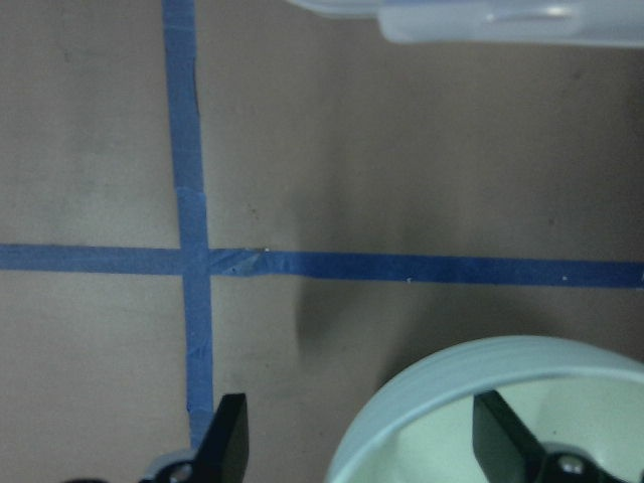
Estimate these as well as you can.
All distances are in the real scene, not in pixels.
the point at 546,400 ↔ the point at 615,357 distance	28 mm.
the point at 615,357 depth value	159 mm.
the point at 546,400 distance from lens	171 mm.
